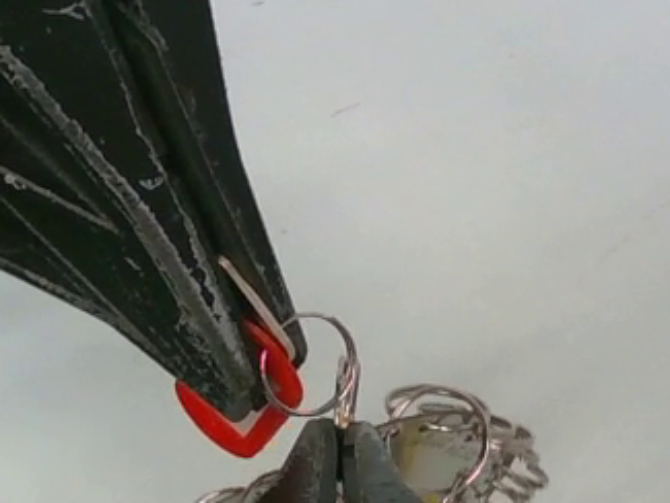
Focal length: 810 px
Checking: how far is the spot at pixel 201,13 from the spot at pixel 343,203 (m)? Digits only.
0.40
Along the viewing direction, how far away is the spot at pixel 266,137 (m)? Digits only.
0.55
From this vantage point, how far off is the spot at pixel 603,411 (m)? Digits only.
0.43
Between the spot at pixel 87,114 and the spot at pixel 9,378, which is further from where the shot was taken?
spot at pixel 9,378
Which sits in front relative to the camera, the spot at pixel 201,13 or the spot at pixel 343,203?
spot at pixel 201,13
